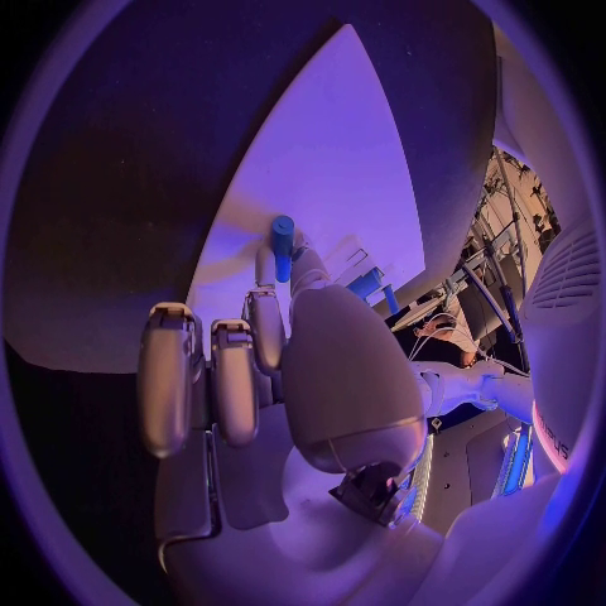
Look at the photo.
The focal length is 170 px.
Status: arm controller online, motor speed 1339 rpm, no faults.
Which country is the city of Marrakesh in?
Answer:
Morocco
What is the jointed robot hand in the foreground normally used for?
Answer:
Gripping and handling objects
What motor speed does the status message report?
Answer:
The reported motor speed is 1339 rpm.
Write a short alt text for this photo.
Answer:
Robot hand working over a table under purple light
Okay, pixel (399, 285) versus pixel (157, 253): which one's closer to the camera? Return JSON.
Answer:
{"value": "pixel (157, 253)"}
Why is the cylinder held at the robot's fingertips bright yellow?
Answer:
It isn't yellow; it's blue.
